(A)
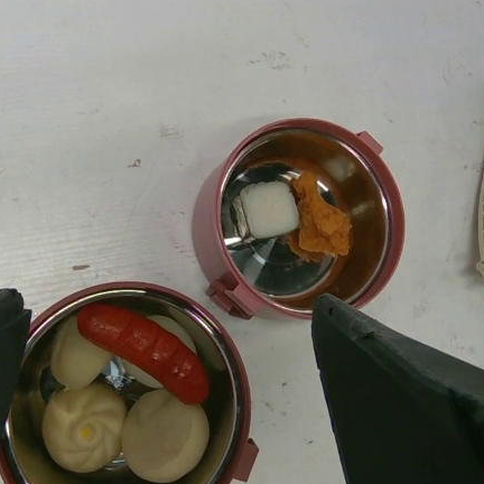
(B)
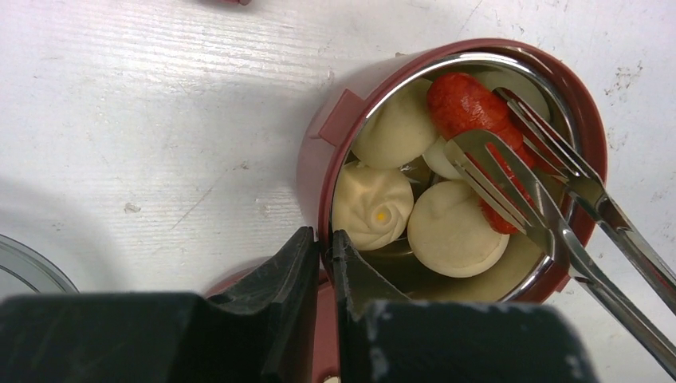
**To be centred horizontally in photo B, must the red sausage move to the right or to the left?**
left

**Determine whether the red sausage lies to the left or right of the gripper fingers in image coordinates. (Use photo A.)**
left

